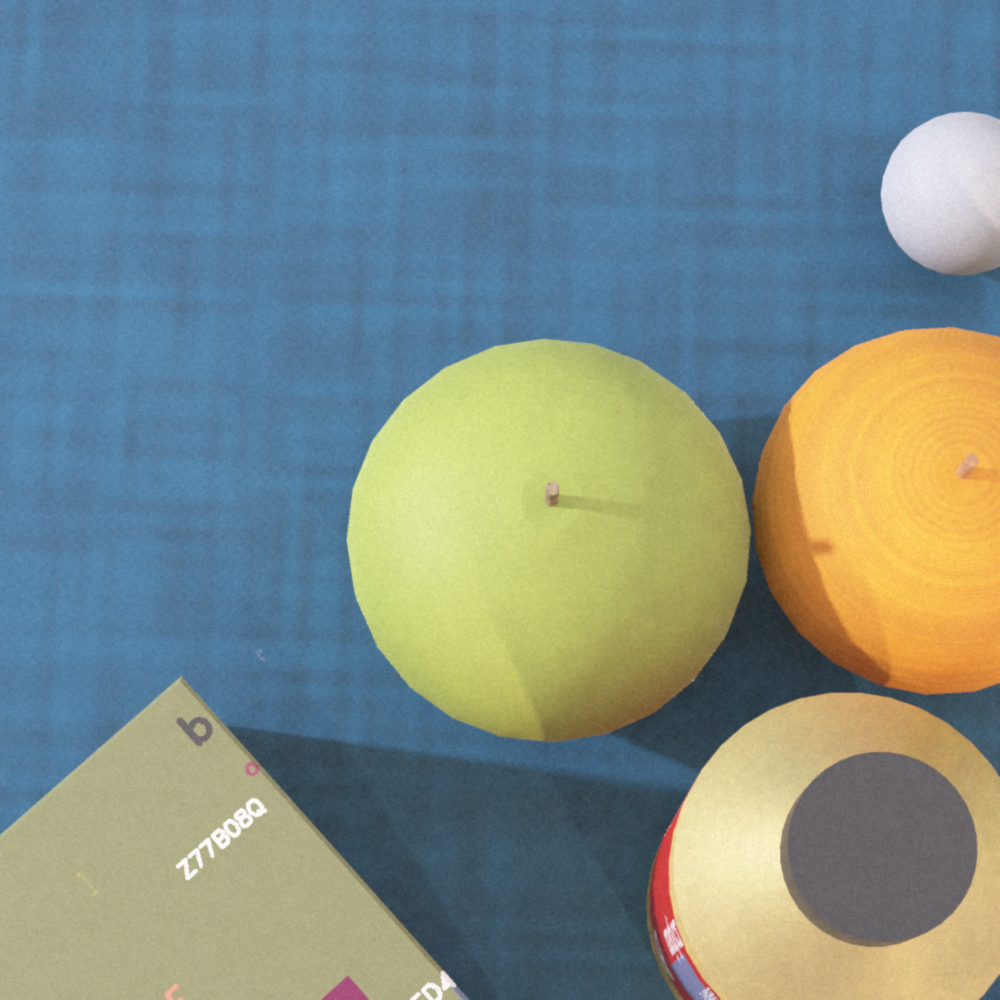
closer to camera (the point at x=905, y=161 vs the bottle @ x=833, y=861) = The bottle @ x=833, y=861.
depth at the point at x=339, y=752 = 583 mm.
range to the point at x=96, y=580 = 591 mm.
